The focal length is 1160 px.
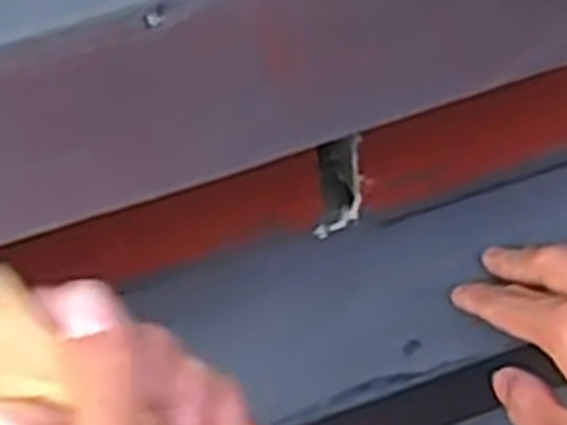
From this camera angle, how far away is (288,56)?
0.918ft

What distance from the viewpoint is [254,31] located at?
26.9cm

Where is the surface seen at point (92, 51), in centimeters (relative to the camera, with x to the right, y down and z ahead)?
(-4.1, -3.5, 26.1)

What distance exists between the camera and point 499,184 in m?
0.546

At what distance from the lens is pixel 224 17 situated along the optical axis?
0.262 metres

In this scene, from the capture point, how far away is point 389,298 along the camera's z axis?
1.730ft

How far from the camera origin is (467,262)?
0.528 metres

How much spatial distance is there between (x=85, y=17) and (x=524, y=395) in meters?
0.274

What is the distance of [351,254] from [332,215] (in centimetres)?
2.1

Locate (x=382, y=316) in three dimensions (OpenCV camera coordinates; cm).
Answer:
(4.5, 4.7, 52.3)

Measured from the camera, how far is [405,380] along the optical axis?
50.1cm

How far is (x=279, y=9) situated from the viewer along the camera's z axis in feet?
0.869

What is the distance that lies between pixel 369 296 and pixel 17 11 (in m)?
0.301

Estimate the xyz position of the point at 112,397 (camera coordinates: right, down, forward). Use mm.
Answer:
(-47, 51, 325)

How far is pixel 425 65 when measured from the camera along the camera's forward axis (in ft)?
0.978

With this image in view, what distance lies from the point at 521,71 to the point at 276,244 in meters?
0.241
